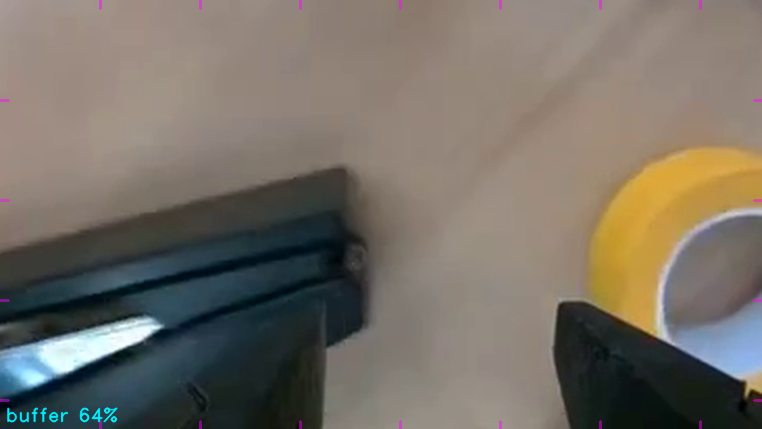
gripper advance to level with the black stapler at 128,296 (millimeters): 57
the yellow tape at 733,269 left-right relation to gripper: right
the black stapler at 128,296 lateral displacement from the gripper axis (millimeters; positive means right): -75
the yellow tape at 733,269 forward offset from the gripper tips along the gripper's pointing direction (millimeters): 79
